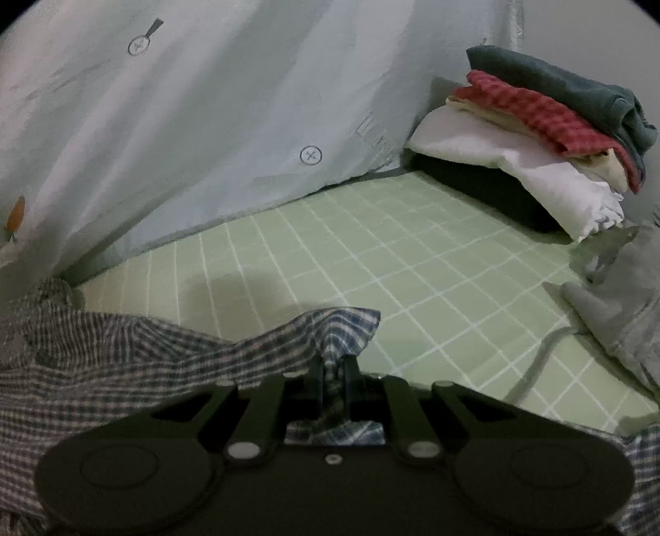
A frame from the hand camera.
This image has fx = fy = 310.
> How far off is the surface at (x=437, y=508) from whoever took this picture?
The camera sees the surface at (x=437, y=508) at a depth of 1.6 in.
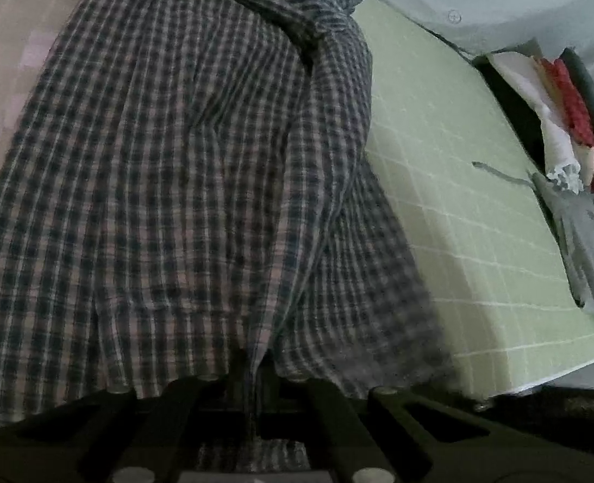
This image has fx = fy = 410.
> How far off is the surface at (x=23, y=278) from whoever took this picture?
The camera sees the surface at (x=23, y=278) at a depth of 5.7 in.
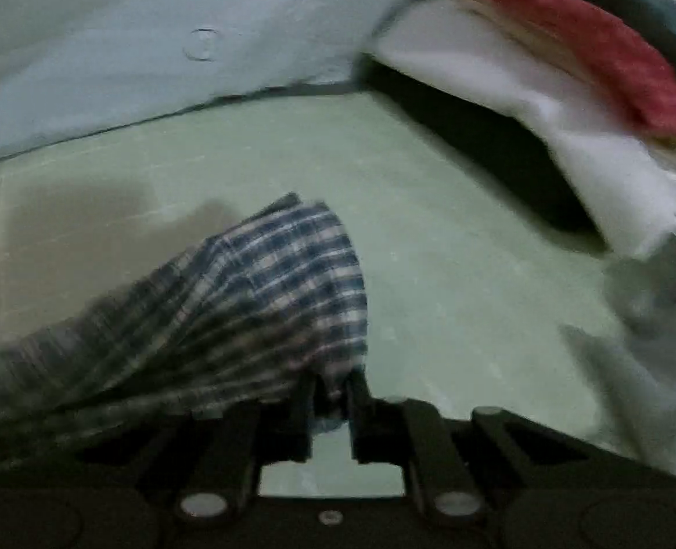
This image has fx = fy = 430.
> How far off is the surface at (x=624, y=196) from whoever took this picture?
The camera sees the surface at (x=624, y=196) at a depth of 9.6 in.
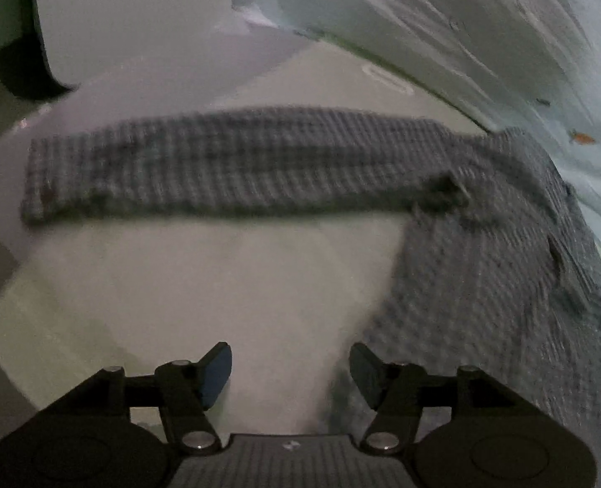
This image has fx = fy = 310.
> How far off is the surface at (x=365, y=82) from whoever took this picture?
The camera sees the surface at (x=365, y=82) at a depth of 18.4 in.
